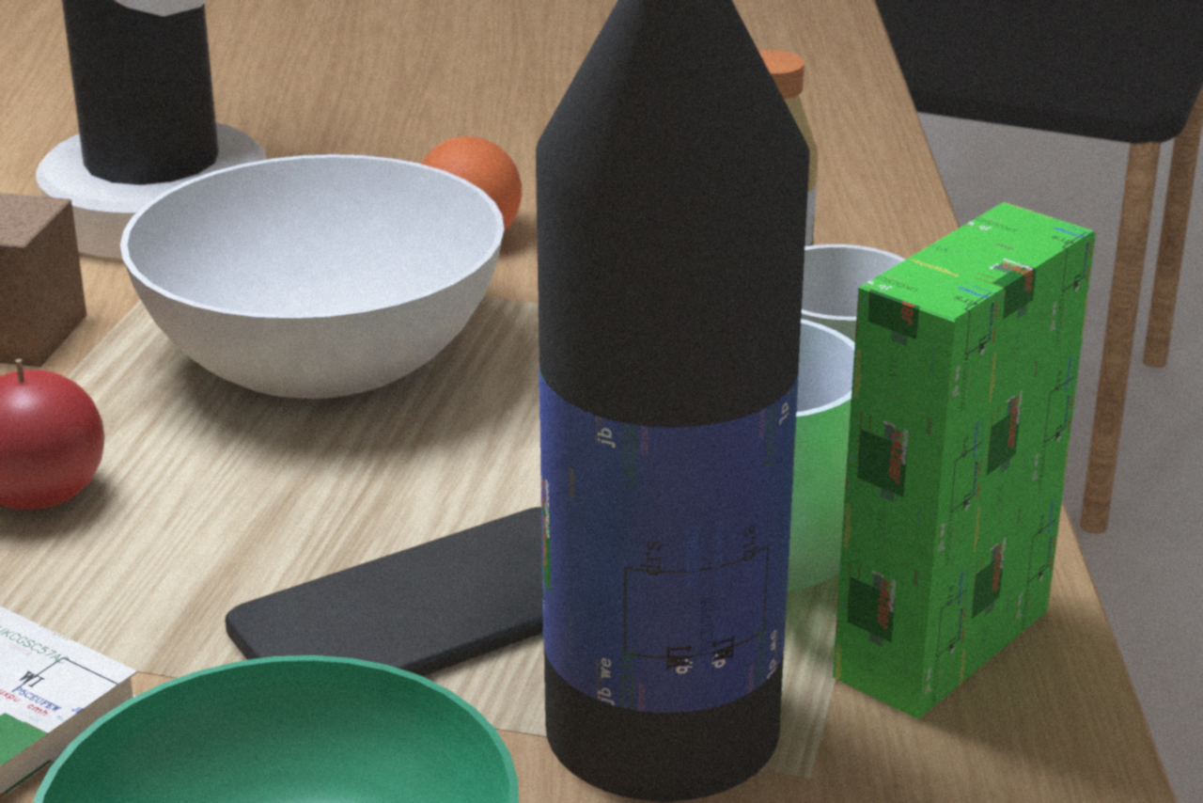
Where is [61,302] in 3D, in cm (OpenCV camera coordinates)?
(-26.7, -4.9, 105.8)

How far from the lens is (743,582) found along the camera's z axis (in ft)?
2.384

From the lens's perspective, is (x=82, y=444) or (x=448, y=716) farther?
(x=82, y=444)

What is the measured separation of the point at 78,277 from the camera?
107.5cm

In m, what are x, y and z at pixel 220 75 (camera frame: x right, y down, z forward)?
(-0.246, -0.210, 1.382)

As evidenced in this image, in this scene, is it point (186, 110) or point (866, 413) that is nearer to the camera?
point (866, 413)

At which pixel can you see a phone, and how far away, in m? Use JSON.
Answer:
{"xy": [410, 603], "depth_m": 0.856}

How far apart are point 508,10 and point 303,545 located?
0.674 meters

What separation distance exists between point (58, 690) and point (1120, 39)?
1602 mm

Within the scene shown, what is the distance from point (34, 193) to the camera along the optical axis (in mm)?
1222

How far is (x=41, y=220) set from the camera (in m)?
1.035

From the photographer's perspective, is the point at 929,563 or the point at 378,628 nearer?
the point at 929,563

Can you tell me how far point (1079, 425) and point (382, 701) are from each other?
174.2cm

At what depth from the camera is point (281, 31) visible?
145.3 cm

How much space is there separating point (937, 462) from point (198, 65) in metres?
0.549

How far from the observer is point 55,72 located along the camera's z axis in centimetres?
138.6

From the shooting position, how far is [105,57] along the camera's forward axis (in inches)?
43.79

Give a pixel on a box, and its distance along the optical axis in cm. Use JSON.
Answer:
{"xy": [958, 452], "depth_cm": 75.4}

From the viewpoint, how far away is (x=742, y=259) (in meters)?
0.663
